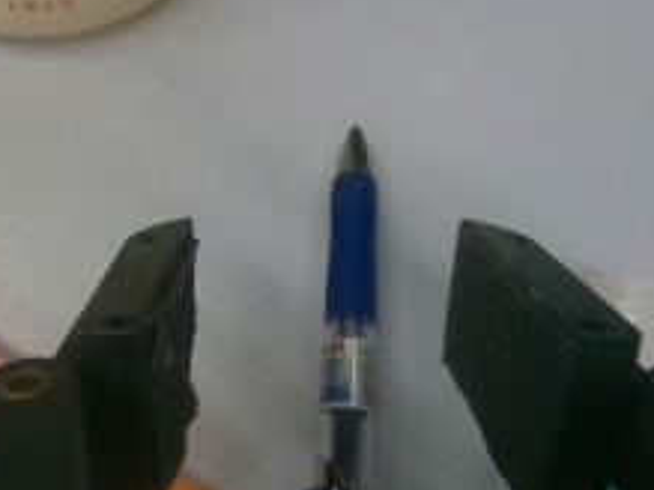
the blue plastic ballpoint pen @ x=350, y=330 observed depth (centimeters): 14.5
the spot at pixel x=162, y=416 depth value (centimeters): 7.7
Euclidean distance the spot at pixel x=506, y=470 to the blue plastic ballpoint pen @ x=350, y=330 (centimeters): 6.2
depth to the spot at pixel x=467, y=189 (centimeters): 17.4
closer to viewer the spot at pixel x=512, y=129 vs the spot at pixel x=506, y=470: spot at pixel x=506, y=470
